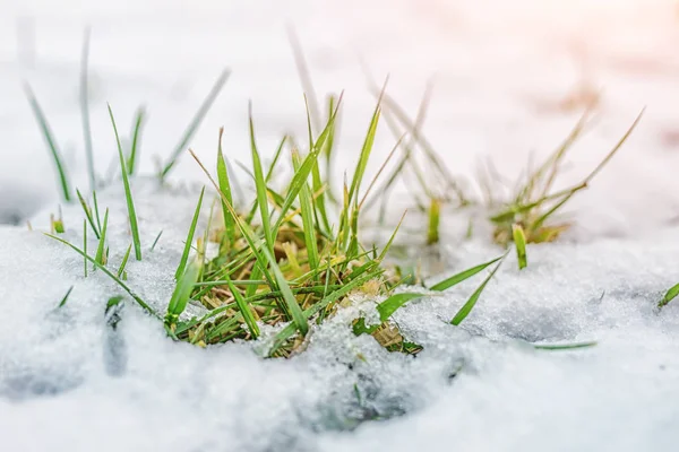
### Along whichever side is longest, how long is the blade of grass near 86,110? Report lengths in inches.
3.0

